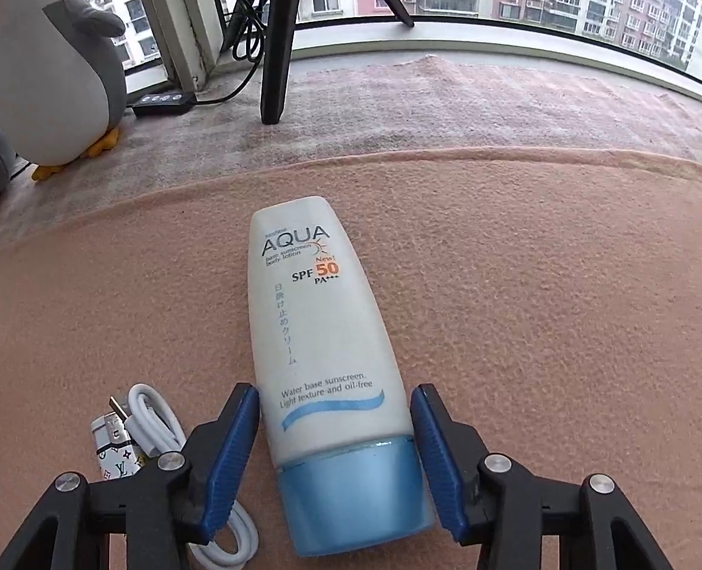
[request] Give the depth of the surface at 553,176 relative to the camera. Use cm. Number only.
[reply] 19.3
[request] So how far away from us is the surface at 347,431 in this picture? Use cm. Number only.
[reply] 9.6
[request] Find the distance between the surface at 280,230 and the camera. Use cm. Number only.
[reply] 14.4
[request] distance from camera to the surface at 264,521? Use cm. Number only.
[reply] 10.5
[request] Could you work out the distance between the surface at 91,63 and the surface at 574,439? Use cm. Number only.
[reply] 38.0
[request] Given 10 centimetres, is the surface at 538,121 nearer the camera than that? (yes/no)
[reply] no
